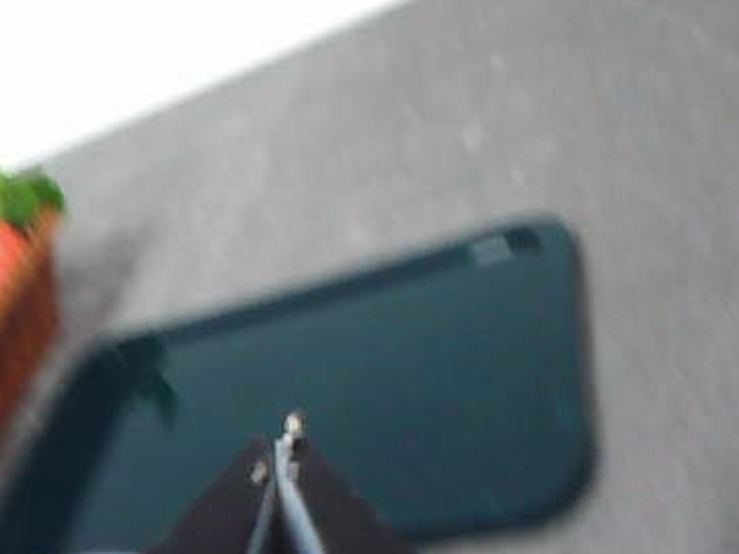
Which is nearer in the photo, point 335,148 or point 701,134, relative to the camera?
point 701,134

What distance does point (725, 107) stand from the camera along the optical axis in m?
0.434

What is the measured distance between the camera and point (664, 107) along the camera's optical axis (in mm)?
456

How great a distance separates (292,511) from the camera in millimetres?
107

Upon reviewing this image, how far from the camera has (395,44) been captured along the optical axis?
68.4 cm

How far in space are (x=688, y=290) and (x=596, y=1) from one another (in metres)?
0.299

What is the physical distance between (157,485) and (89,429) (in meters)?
0.077

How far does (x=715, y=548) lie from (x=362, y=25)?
0.566 metres

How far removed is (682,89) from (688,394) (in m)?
0.203

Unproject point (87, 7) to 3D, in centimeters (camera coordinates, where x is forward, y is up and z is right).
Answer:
(75.5, 22.6, -23.5)

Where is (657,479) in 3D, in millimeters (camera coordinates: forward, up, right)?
(292, -61, 87)

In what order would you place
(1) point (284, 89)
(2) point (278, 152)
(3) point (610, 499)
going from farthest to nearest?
(1) point (284, 89) > (2) point (278, 152) > (3) point (610, 499)

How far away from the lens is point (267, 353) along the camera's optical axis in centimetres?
42.5

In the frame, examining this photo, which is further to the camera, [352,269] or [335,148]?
[335,148]

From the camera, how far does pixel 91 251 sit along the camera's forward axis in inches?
24.65

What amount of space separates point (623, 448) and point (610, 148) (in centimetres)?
18.5

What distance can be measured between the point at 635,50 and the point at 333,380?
26.1 centimetres

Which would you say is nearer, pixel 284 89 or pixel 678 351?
pixel 678 351

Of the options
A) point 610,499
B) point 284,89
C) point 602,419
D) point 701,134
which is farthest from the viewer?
point 284,89

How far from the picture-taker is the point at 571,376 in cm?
33.4

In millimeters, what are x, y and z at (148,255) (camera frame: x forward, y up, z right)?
(578, 14, -140)

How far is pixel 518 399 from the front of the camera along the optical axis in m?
0.338

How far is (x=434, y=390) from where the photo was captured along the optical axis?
35.9 cm
